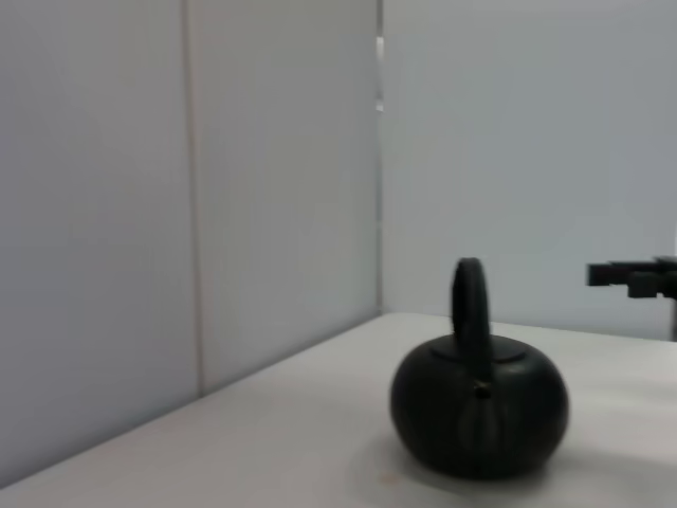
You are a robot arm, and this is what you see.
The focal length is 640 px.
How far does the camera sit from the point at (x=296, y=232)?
~793 mm

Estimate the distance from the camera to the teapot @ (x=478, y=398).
~429 mm

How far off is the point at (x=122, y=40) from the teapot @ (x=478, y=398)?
~410 mm

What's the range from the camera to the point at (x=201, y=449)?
~537 mm

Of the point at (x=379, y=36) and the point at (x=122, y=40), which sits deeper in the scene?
the point at (x=379, y=36)

